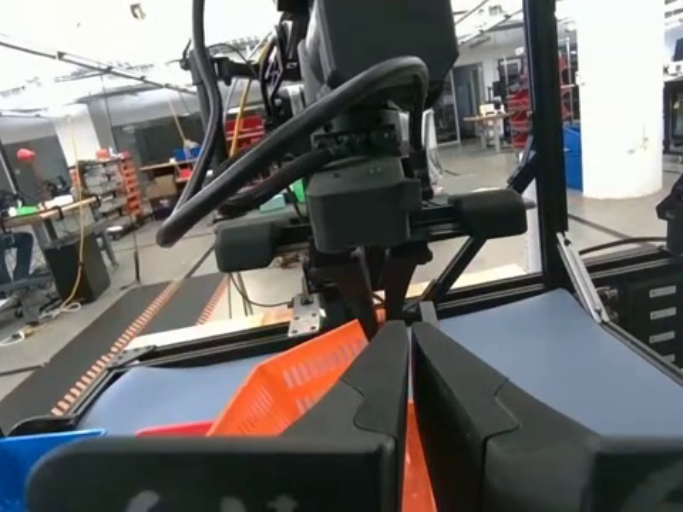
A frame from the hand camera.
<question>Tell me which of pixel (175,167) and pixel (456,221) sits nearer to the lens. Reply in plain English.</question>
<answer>That would be pixel (456,221).</answer>
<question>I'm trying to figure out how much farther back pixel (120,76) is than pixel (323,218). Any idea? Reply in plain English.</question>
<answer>Pixel (120,76) sits 437.4 centimeters further back.</answer>
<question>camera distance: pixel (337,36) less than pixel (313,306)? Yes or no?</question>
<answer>yes</answer>
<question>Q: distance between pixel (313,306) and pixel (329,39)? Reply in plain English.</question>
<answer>Around 64.5 centimeters, point to point.</answer>
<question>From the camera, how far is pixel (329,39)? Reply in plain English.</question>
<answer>It's about 19.2 centimeters away.</answer>
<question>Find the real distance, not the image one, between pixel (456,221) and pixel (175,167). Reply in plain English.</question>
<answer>That's roughly 500.9 centimeters.</answer>
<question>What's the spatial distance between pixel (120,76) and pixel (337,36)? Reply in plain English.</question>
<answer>Best guess: 517.0 centimeters.</answer>
